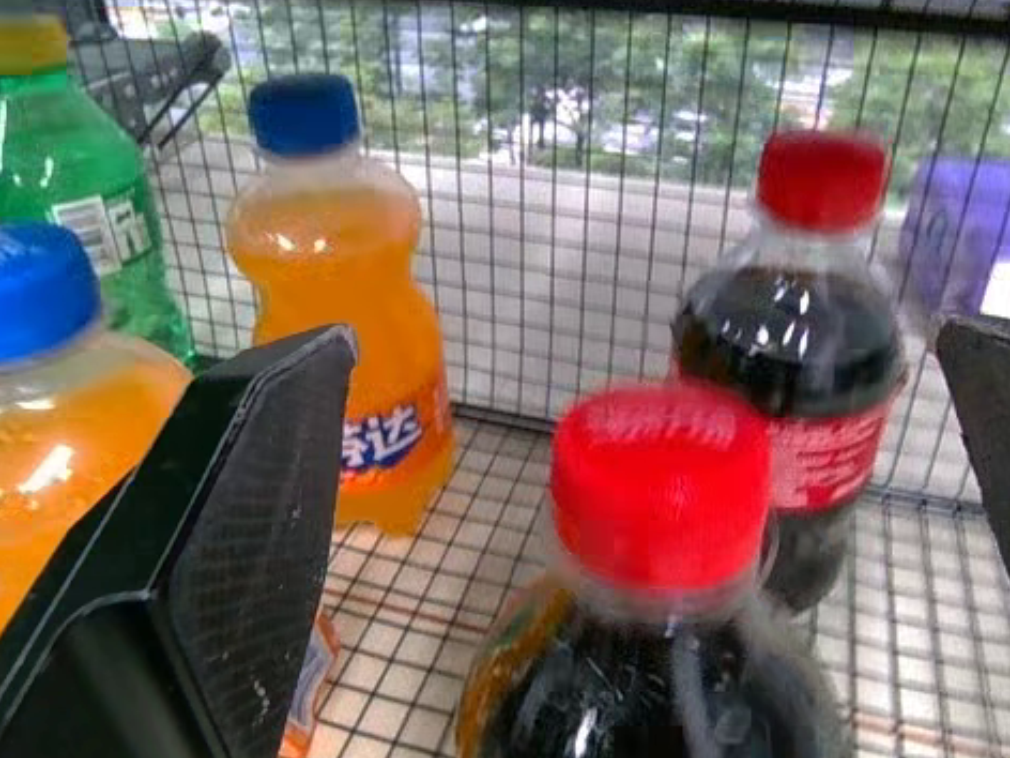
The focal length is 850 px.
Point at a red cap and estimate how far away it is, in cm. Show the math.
Pixel: (662, 480)
Endpoints: (551, 498), (771, 498)
Size in pixels = 771 - 551 = 220 px
Actual size ~ 3.2 cm
Distance from the camera = focal length * actual size / size in pixels = 850 * 3.2 / 220 = 12.4 cm
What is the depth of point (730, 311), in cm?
21.8
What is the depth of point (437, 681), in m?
0.259
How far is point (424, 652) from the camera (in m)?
0.268
